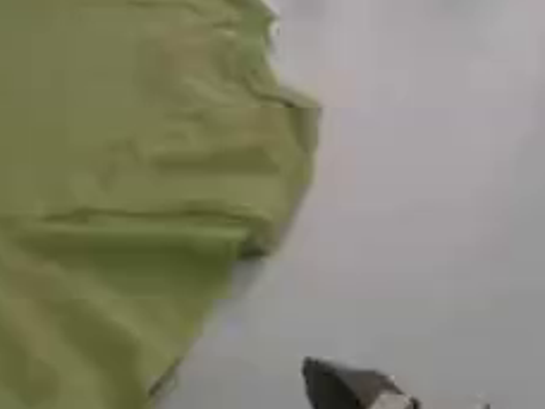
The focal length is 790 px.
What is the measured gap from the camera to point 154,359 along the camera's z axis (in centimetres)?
27.3

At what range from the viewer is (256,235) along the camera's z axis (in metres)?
0.341

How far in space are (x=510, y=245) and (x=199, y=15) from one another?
0.282 m

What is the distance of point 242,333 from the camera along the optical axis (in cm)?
29.9

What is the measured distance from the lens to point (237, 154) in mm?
394

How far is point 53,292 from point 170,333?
4.9 centimetres

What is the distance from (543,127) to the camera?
1.475 feet

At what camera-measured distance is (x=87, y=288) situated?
30.6cm

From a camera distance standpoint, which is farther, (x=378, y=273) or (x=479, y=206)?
(x=479, y=206)

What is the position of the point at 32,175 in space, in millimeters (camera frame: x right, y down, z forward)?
(-117, -14, 372)

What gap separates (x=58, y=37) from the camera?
0.508 meters

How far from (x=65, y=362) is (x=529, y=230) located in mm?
213

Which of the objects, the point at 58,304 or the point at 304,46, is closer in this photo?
the point at 58,304

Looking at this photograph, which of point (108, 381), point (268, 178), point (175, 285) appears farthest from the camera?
point (268, 178)

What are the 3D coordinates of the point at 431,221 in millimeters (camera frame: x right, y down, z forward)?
(69, 8, 371)

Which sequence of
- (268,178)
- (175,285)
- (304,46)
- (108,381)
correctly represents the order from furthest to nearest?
1. (304,46)
2. (268,178)
3. (175,285)
4. (108,381)

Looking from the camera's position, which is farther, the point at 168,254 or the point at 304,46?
the point at 304,46

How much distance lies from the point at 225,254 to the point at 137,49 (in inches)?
8.59

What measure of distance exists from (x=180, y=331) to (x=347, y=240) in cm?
9.5

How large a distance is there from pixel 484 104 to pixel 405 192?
111mm

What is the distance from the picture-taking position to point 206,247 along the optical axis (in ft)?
1.081

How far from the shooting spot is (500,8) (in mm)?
595

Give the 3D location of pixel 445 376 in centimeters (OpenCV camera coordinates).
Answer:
(5.9, 6.1, 29.2)
